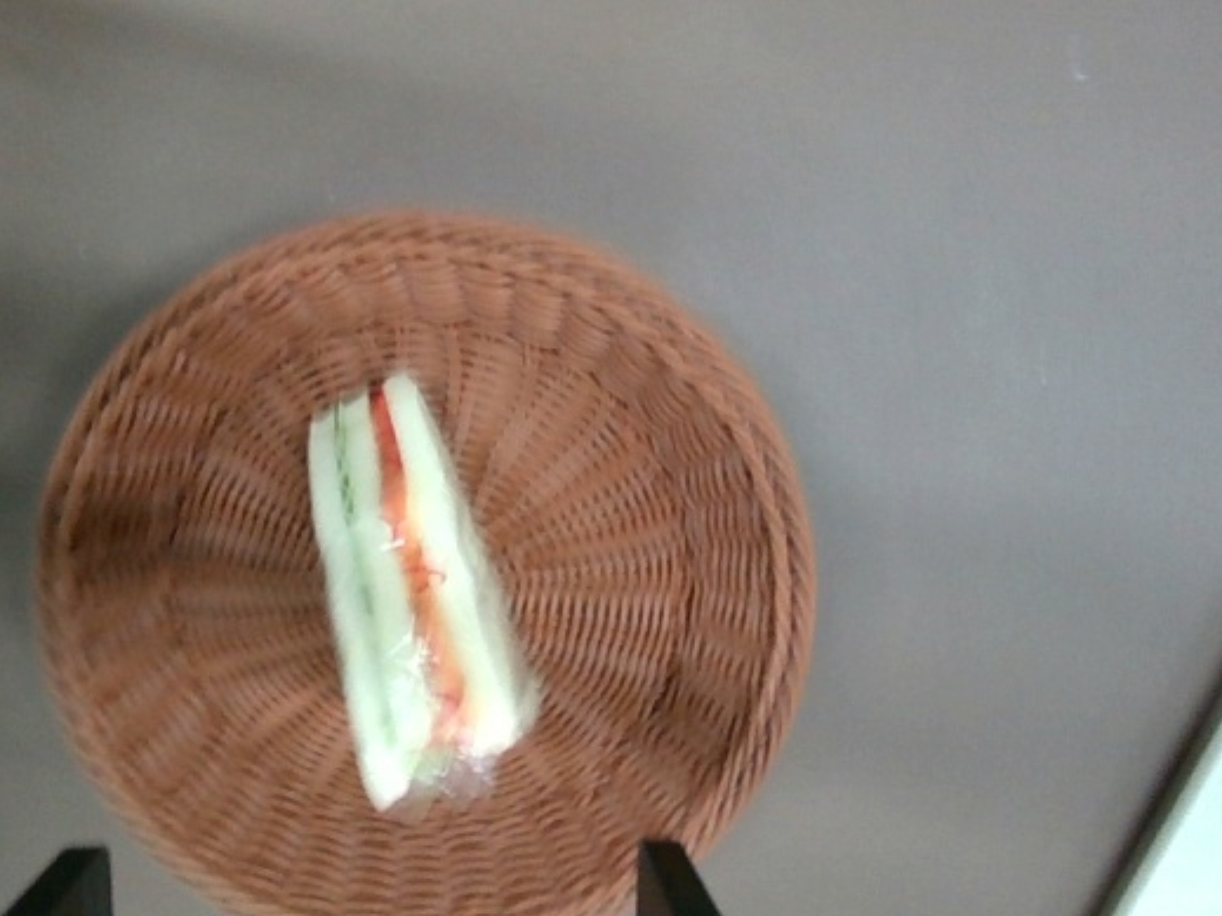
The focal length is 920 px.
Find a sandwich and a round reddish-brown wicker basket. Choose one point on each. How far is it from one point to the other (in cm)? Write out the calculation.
Sandwich: at (408, 599), depth: about 29.5 cm
Round reddish-brown wicker basket: at (662, 410), depth: about 35.2 cm
Gap across the image: about 11.3 cm
Depth gap = 35.2 - 29.5 = 5.7 cm
Straight-line distance = sqrt(gap across the image^2 + depth gap^2) = sqrt(11.3^2 + 5.7^2) = 12.7 cm
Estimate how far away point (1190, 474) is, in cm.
39.2
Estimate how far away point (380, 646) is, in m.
0.291
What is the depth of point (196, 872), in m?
0.361
